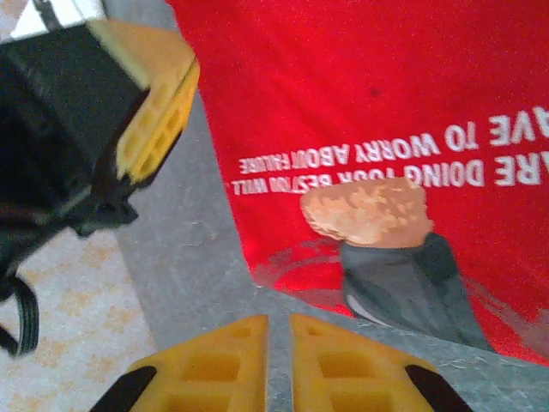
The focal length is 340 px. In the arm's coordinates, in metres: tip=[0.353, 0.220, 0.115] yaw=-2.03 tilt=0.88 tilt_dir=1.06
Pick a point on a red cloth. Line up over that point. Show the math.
Red cloth: at (302, 75)
Where the gripper would land: (417, 243)
Offset right in the image ≈ -0.069 m
Offset up in the image ≈ 0.062 m
Image right, in the arm's axes = (cos(yaw), sin(yaw)) = (cos(-2.03), sin(-2.03)) = (-0.443, -0.896)
Image up, in the arm's axes = (-sin(yaw), cos(yaw)) = (0.896, -0.443)
Move = offset right × image right + offset up × image up = -0.069 × (-0.443, -0.896) + 0.062 × (0.896, -0.443) = (0.086, 0.034) m
Target = tip + move = (0.353, 0.220) + (0.086, 0.034) = (0.439, 0.254) m
Distance to move = √(0.086² + 0.034²) = 0.092 m
Lined up before moving (within 0.02 m)? 0.092 ≥ 0.02, so no
